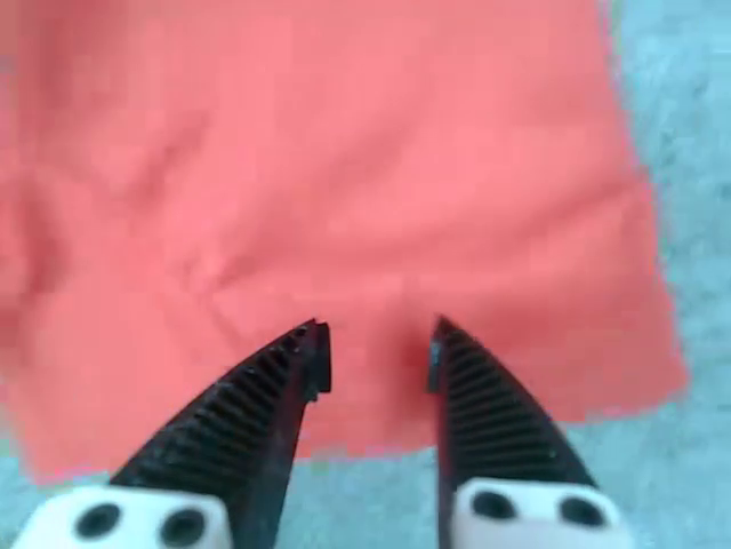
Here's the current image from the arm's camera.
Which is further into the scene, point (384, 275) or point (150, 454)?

Point (384, 275)

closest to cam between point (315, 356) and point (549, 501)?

Point (549, 501)

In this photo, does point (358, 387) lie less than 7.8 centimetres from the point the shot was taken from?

No

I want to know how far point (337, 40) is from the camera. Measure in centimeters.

About 13.7 centimetres

